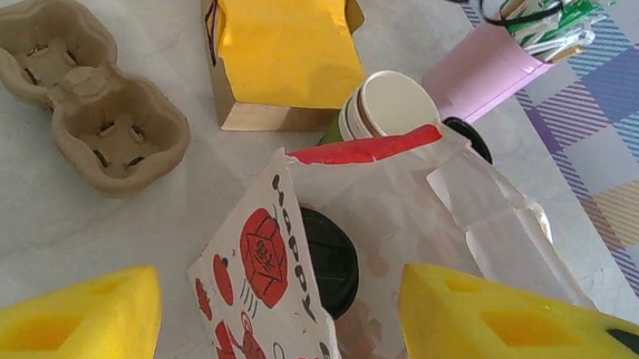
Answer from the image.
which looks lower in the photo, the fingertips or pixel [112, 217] the fingertips
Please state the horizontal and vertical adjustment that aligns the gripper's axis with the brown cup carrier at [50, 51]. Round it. left: 23 cm and down: 6 cm
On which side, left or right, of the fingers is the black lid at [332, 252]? right
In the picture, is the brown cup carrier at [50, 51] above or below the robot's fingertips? above
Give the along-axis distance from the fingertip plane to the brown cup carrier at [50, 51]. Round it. 36 cm
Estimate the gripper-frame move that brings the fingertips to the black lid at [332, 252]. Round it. right: 4 cm, down: 16 cm and forward: 18 cm
